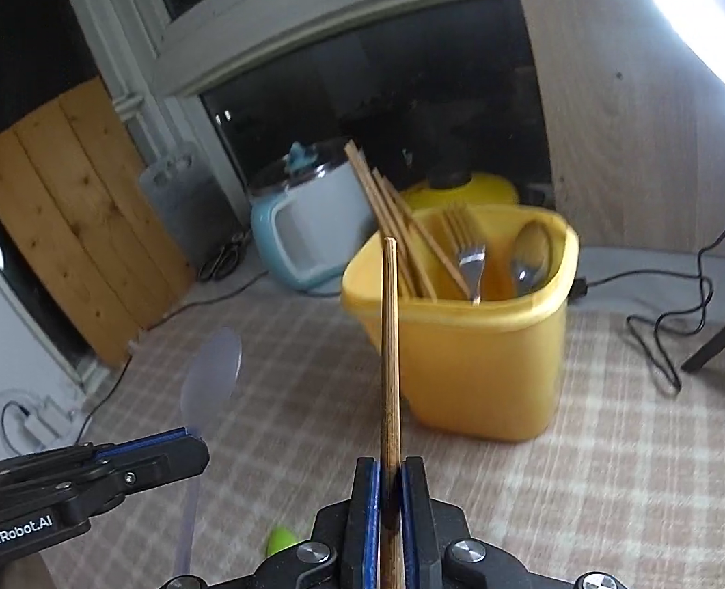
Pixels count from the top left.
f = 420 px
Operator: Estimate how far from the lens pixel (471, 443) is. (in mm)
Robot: Approximately 299 mm.
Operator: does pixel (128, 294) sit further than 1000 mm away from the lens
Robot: No.
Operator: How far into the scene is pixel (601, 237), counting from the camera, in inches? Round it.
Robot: Estimated at 17 in.
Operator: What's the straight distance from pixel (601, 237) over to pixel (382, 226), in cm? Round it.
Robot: Roughly 30 cm.
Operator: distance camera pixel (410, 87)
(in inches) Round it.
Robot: Pixel (410, 87) sits about 22 in away.
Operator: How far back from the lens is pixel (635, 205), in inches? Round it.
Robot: I'd estimate 16 in.
